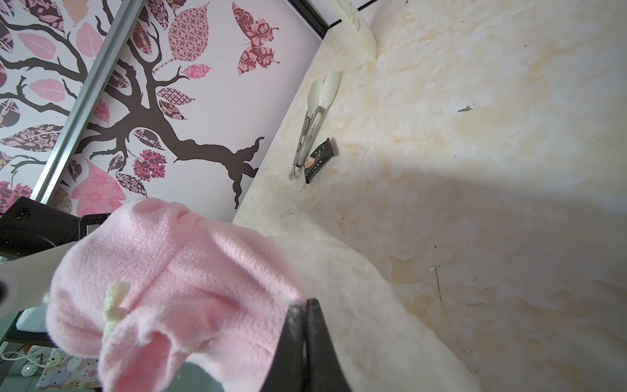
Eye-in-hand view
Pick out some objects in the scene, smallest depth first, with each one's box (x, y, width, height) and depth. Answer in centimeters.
1. black plastic packet: [304, 138, 31, 46], 42.9 cm
2. metal tongs: [289, 71, 51, 109], 50.4 cm

